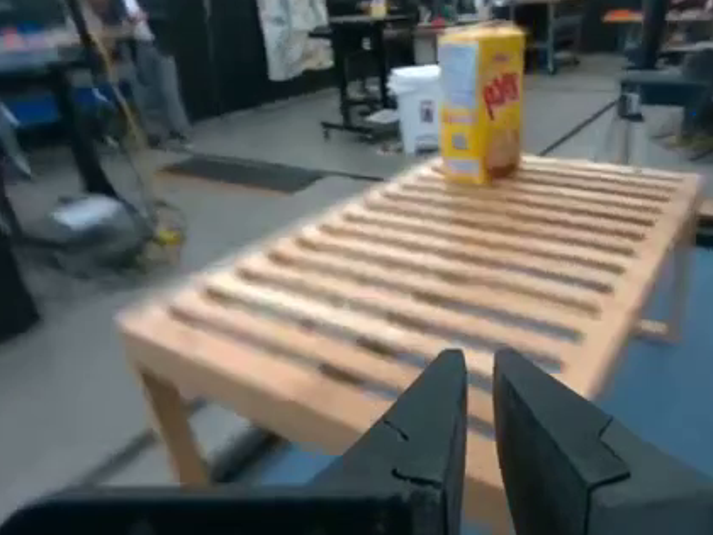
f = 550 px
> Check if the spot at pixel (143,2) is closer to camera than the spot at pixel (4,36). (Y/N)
N
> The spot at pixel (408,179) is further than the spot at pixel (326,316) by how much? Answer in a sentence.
The spot at pixel (408,179) sits 20.2cm further back.
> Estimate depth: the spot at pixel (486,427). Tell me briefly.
Maybe 21.8cm.
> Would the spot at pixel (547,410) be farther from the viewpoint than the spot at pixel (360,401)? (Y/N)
N
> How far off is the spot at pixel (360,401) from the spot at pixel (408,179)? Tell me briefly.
About 30.7cm apart.
